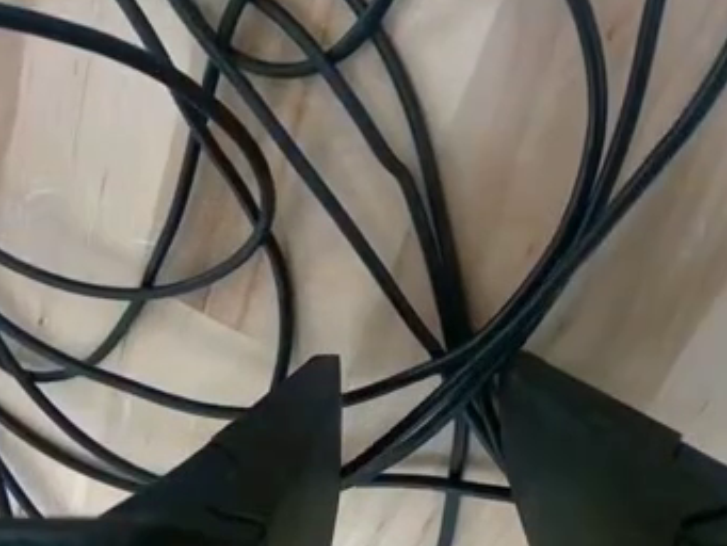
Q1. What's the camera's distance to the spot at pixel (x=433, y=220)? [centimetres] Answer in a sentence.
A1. The spot at pixel (x=433, y=220) sits 10.0cm from the camera.

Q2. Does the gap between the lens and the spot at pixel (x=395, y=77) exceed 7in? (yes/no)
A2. No.

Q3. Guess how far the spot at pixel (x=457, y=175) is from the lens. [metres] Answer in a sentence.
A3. The range from the camera to the spot at pixel (x=457, y=175) is 0.096m.

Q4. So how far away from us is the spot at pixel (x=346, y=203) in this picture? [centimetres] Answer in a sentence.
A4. The distance from the camera to the spot at pixel (x=346, y=203) is 10.2cm.

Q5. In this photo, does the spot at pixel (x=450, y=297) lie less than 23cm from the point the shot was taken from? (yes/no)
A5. Yes.

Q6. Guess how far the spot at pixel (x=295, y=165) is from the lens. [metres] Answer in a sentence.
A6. Measured from the camera, the spot at pixel (x=295, y=165) is 0.101m away.

